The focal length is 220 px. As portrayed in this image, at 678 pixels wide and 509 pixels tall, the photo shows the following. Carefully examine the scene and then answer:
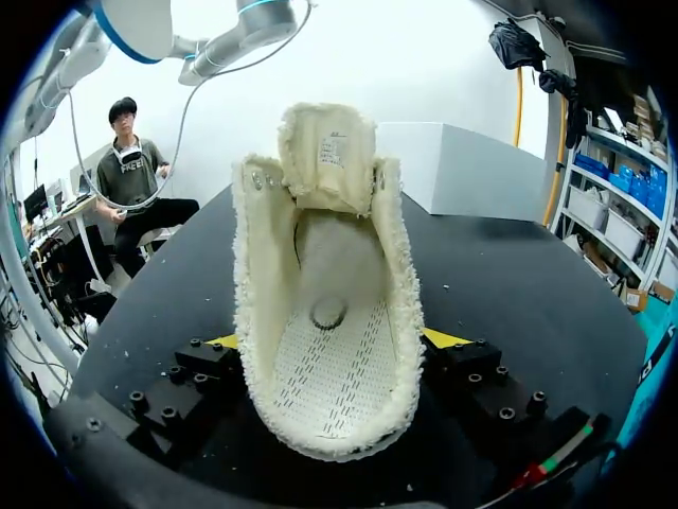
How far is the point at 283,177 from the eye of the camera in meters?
0.142

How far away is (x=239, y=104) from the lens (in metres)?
1.119

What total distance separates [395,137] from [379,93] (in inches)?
41.38

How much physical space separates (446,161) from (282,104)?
1.304 metres

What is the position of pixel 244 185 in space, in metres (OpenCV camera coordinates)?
(-0.049, -0.034, 0.101)

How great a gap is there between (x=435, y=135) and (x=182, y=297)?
36.1cm

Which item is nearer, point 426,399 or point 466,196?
point 426,399

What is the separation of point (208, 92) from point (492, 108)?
6.638 ft

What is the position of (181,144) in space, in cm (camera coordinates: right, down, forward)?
(-117.1, -78.8, 118.9)

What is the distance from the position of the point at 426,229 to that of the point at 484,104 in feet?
5.336

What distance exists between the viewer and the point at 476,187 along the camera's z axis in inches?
11.89

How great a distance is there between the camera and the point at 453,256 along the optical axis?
8.69 inches

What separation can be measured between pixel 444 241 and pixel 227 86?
1.591 metres

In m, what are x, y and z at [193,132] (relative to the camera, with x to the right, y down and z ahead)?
(-1.051, -0.853, 1.160)

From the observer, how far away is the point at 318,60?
1.004m

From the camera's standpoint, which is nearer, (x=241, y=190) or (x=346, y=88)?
(x=241, y=190)

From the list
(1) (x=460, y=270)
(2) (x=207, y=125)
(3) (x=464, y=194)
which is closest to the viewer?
(1) (x=460, y=270)

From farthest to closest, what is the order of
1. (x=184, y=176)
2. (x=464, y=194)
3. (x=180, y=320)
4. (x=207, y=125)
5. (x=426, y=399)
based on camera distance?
(x=184, y=176)
(x=207, y=125)
(x=464, y=194)
(x=180, y=320)
(x=426, y=399)

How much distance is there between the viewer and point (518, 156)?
0.275m

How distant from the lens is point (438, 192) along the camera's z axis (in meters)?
0.304

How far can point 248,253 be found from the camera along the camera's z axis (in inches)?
3.53

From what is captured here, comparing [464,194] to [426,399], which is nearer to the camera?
[426,399]

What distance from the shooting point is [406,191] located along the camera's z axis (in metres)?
0.402
